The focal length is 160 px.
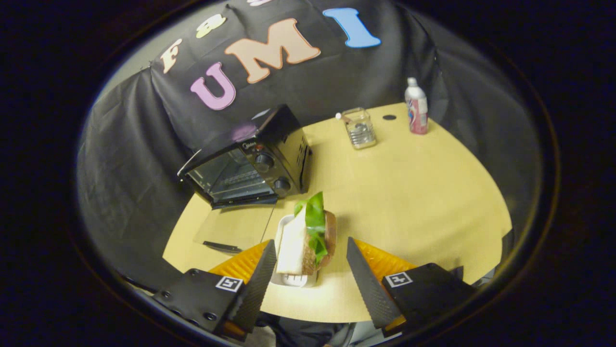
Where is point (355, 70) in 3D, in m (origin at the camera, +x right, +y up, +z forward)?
(0.185, 0.530, 0.492)

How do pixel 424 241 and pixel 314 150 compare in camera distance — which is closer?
pixel 424 241

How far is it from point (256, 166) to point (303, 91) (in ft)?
1.73

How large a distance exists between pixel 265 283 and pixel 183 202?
116.3cm

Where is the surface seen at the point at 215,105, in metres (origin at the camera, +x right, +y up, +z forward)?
(-0.547, 0.487, 0.679)

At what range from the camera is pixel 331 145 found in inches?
20.14

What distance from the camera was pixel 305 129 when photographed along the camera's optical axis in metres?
0.71

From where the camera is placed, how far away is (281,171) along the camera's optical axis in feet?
1.03

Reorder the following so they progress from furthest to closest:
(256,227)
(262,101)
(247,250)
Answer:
(262,101) > (256,227) > (247,250)

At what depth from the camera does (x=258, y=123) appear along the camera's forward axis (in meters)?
0.31

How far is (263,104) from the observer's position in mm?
674

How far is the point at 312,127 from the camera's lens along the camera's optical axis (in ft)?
2.29

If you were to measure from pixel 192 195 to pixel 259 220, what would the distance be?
915mm

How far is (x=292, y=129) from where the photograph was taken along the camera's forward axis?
0.41m

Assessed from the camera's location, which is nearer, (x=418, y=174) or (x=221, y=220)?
(x=418, y=174)

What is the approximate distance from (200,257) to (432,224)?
616mm

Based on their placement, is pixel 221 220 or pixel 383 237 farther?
pixel 221 220

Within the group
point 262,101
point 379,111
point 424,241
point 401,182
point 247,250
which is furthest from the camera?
point 262,101

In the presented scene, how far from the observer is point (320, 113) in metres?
0.69

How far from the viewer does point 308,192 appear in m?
0.39

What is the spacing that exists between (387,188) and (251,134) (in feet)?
0.97

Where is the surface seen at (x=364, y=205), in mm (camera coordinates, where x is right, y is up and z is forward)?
(105, -58, 299)

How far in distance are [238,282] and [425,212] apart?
0.30 meters
